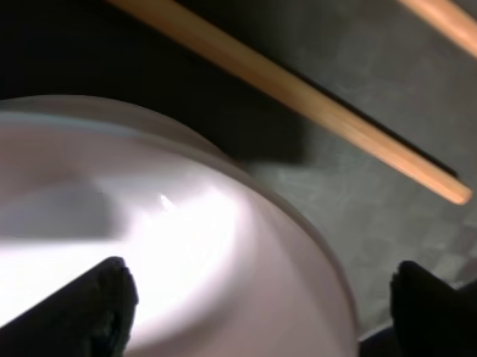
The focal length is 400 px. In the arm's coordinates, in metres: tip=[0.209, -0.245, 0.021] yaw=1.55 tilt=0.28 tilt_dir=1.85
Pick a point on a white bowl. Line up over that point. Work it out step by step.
White bowl: at (27, 187)
Spot straight below the gripper: (243, 241)
Error right in the image: about -0.051 m
Error up in the image: about 0.020 m
Image right, in the arm's axes = (cos(yaw), sin(yaw)) = (cos(1.55), sin(1.55)) = (0.021, 1.000)
Image up, in the arm's axes = (-sin(yaw), cos(yaw)) = (-1.000, 0.021)
Move = error right * image right + error up * image up = -0.051 * (0.021, 1.000) + 0.020 * (-1.000, 0.021) = (-0.021, -0.051) m
Target = tip + move = (0.209, -0.245) + (-0.021, -0.051) = (0.188, -0.296) m
Length of the move = sqrt((-0.021)^2 + (-0.051)^2) = 0.055 m
Lined up before moving (within 0.02 m)? 0.055 >= 0.02, so no
